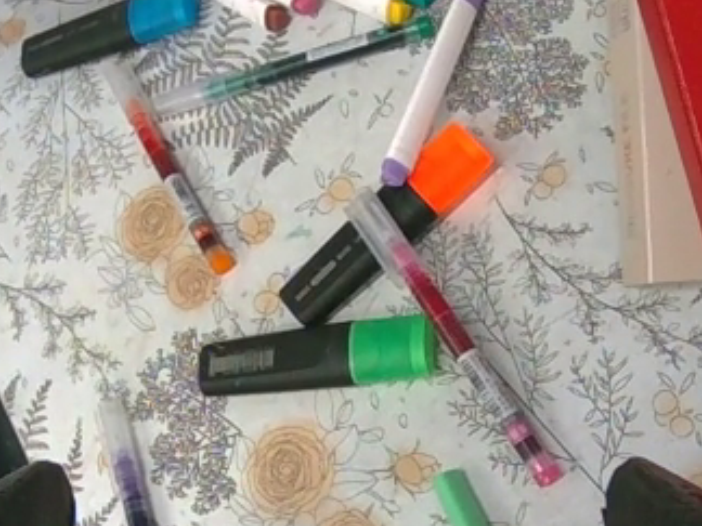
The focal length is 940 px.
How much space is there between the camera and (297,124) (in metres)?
0.450

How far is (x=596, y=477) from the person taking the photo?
0.341m

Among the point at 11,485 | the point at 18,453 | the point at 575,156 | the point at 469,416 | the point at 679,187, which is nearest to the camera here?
the point at 11,485

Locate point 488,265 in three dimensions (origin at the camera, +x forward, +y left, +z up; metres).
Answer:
(0.388, -0.056, -0.002)

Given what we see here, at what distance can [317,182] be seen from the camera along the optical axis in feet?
1.423

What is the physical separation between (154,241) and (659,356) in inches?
9.47

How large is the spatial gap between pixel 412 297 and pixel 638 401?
0.334 feet

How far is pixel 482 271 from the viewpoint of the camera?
388 millimetres

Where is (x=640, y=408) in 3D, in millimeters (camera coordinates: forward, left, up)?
(345, -107, -54)

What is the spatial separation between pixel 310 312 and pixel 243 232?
0.202ft

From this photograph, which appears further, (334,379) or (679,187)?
(334,379)

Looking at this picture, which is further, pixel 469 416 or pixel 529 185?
pixel 529 185

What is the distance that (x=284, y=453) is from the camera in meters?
0.391

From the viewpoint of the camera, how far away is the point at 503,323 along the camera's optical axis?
37.6 centimetres

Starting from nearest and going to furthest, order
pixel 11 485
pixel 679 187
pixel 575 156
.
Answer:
1. pixel 11 485
2. pixel 679 187
3. pixel 575 156

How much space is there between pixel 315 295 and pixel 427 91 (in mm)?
98

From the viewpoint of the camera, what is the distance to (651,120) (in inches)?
13.65

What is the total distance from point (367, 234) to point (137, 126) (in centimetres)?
15.5

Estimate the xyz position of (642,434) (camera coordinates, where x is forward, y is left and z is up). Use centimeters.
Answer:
(34.1, -10.7, -6.3)

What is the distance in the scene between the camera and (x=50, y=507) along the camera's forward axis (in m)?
0.134

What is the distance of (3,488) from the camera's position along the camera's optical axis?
4.86 inches

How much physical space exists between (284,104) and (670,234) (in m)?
0.198
